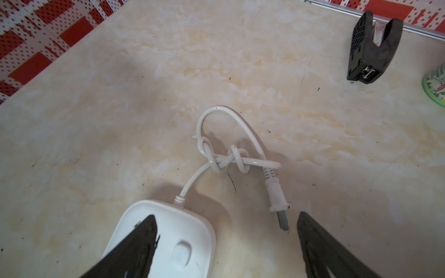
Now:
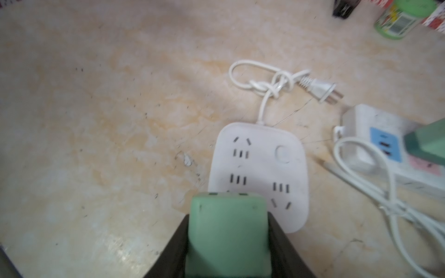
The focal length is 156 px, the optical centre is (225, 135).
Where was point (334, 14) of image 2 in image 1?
[349, 79]
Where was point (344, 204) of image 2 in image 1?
out of view
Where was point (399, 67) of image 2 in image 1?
out of view
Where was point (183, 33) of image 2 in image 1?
[129, 159]
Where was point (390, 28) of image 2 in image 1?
out of view
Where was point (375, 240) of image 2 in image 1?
out of view
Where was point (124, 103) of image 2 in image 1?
out of view
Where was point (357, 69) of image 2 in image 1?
[393, 198]
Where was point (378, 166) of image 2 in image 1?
out of view
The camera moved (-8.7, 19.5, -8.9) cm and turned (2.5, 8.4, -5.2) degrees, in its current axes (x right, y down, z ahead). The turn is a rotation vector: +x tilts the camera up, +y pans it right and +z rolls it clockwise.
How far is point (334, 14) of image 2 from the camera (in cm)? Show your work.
In image 1: (349, 79)
Lens distortion: small, but non-square pixels can throw off triangulation
Depth ≈ 33.5 cm
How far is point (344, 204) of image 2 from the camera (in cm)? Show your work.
In image 1: out of view, so can't triangulate
Depth ≈ 17.8 cm
